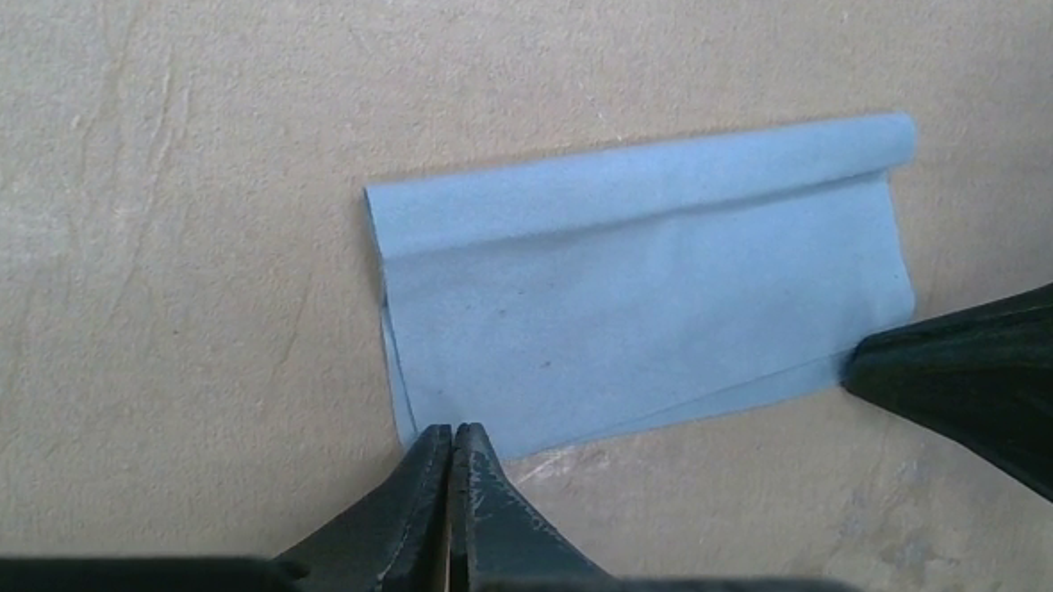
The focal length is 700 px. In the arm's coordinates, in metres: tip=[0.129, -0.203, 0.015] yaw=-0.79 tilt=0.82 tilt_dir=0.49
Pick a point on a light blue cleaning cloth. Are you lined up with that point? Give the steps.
Light blue cleaning cloth: pixel (595, 295)
Where the gripper would land if lowered vertically: (446, 434)
Error right in the picture ≈ 0.035 m
Error up in the picture ≈ 0.031 m
Picture right, in the arm's axes = (cos(yaw), sin(yaw)) = (cos(-0.79), sin(-0.79)) = (0.704, -0.710)
Picture up, in the arm's axes = (-sin(yaw), cos(yaw)) = (0.710, 0.704)
Move = error right * picture right + error up * picture up = 0.035 * (0.704, -0.710) + 0.031 * (0.710, 0.704) = (0.047, -0.003) m
Target = tip + move = (0.129, -0.203) + (0.047, -0.003) = (0.176, -0.206) m
Distance to move = sqrt(0.047^2 + (-0.003)^2) = 0.047 m
Lined up (within 0.02 m)? 0.047 >= 0.02, so no
